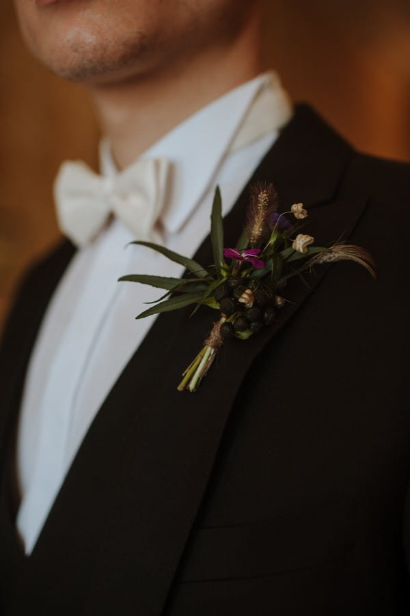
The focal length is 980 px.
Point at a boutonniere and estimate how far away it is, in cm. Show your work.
Pixel: (244, 273)
Endpoints: (138, 318), (306, 216)
Size in pixels = √((306 − 138)² + (318 − 216)²) = 197 px
Actual size ≈ 11.8 cm
Depth = focal length × actual size ÷ size in pixels = 980 × 11.8 ÷ 197 = 58.7 cm
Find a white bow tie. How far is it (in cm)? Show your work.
Pixel: (108, 198)
Endpoints: (57, 206), (166, 188)
Size in pixels = √((166 − 57)² + (206 − 188)²) = 110 px
Actual size ≈ 8.5 cm
Depth = focal length × actual size ÷ size in pixels = 980 × 8.5 ÷ 110 = 75.7 cm
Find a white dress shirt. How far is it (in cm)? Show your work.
Pixel: (112, 305)
Endpoints: (20, 534), (269, 73)
Size in pixels = √((269 − 20)² + (534 − 73)²) = 524 px
Actual size ≈ 37.7 cm
Depth = focal length × actual size ÷ size in pixels = 980 × 37.7 ÷ 524 = 70.5 cm
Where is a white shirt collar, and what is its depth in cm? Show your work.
Pixel: (198, 148)
Endpoints: (161, 222), (269, 72)
Size in pixels = √((269 − 161)² + (222 − 72)²) = 185 px
Actual size ≈ 13.3 cm
Depth = focal length × actual size ÷ size in pixels = 980 × 13.3 ÷ 185 = 70.5 cm
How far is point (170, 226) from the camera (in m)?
0.705
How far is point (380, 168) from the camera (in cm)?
68.0
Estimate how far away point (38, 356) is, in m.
0.786
